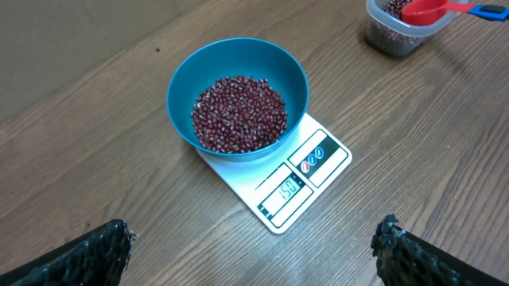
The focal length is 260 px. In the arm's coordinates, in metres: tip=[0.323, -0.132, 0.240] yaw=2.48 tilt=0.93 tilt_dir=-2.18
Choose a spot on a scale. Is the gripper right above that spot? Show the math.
Scale: at (278, 182)
Spot straight below the gripper: (266, 262)
Error right in the image ≈ 0.017 m
Error up in the image ≈ 0.096 m
Image right, in the arm's axes = (cos(yaw), sin(yaw)) = (cos(2.48), sin(2.48)) = (-0.789, 0.614)
Image up, in the arm's axes = (-sin(yaw), cos(yaw)) = (-0.614, -0.789)
Move = error right × image right + error up × image up = 0.017 × (-0.789, 0.614) + 0.096 × (-0.614, -0.789) = (-0.072, -0.065) m
Goal = tip + move = (0.323, -0.132) + (-0.072, -0.065) = (0.251, -0.197) m
Distance to move = √((-0.072)² + (-0.065)²) = 0.097 m
Lined up (within 0.02 m)? 0.097 ≥ 0.02, so no
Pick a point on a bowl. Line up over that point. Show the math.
Bowl: at (248, 56)
Spot straight below the gripper: (266, 262)
Error right in the image ≈ -0.021 m
Error up in the image ≈ 0.255 m
Image right, in the arm's axes = (cos(yaw), sin(yaw)) = (cos(2.48), sin(2.48)) = (-0.789, 0.614)
Image up, in the arm's axes = (-sin(yaw), cos(yaw)) = (-0.614, -0.789)
Move = error right × image right + error up × image up = -0.021 × (-0.789, 0.614) + 0.255 × (-0.614, -0.789) = (-0.140, -0.214) m
Goal = tip + move = (0.323, -0.132) + (-0.140, -0.214) = (0.183, -0.346) m
Distance to move = √((-0.140)² + (-0.214)²) = 0.256 m
Lined up before moving (within 0.02 m)? 0.256 ≥ 0.02, so no
